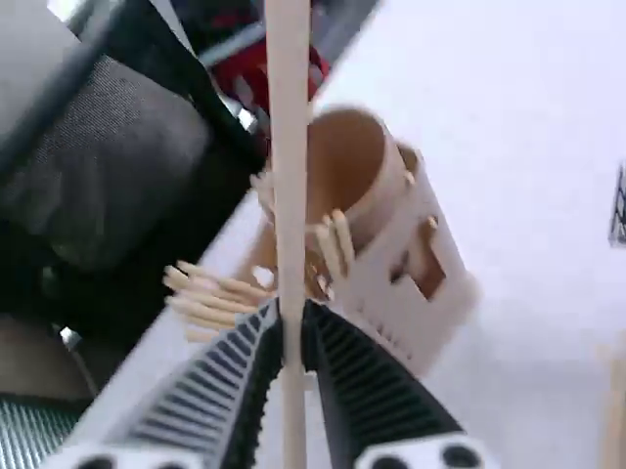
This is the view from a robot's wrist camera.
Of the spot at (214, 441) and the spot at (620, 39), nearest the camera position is the spot at (214, 441).
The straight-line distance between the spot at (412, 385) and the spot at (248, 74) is 164 centimetres.
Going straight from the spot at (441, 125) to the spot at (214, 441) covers 41 centimetres.
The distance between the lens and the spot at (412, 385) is 10 centimetres.
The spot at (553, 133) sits 37 centimetres from the camera.
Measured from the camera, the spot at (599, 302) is 30 centimetres away.
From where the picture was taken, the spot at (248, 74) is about 160 centimetres away.
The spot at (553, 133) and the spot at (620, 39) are 11 centimetres apart.
